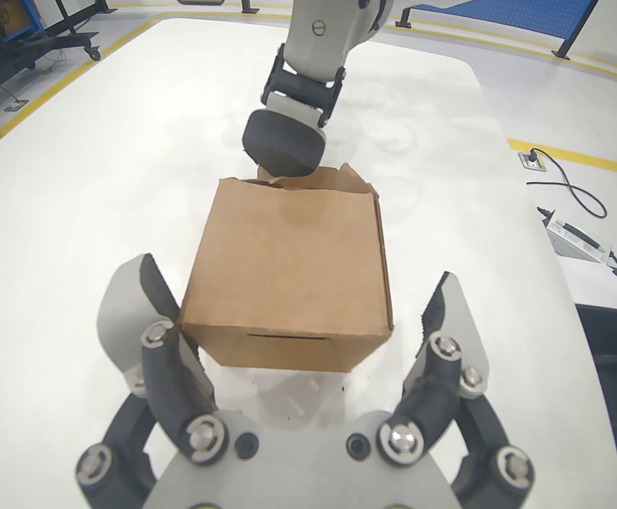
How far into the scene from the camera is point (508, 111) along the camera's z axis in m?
1.595

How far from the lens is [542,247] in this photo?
0.235m

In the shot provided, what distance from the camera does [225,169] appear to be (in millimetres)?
260

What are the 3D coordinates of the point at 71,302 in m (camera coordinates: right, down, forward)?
(-0.167, 0.034, 0.174)

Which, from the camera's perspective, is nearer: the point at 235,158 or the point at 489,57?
the point at 235,158

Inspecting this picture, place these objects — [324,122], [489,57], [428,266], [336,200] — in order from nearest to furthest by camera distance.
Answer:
[336,200]
[324,122]
[428,266]
[489,57]

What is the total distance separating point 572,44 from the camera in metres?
2.255

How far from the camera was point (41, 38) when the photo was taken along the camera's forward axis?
1.613 metres

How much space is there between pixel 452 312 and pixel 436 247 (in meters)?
0.142

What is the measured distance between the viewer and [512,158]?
31.0 cm

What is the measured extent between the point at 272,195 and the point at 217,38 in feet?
1.603

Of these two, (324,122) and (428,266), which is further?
(428,266)

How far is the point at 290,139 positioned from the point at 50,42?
263.4cm

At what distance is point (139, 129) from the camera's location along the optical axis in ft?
0.948

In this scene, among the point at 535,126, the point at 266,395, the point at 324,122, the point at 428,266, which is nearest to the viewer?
the point at 266,395

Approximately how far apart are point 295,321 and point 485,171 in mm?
304

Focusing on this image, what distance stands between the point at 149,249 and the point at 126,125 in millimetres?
189

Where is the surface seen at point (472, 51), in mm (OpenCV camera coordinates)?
(1400, -1735, 2162)

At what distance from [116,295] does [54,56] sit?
3046mm

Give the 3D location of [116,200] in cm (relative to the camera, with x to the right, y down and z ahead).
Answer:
(-17.3, -4.9, 22.9)

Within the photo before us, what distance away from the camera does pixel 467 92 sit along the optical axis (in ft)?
1.307

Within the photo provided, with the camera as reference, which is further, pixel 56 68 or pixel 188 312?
pixel 56 68

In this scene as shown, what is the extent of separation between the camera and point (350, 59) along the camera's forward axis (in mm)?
424
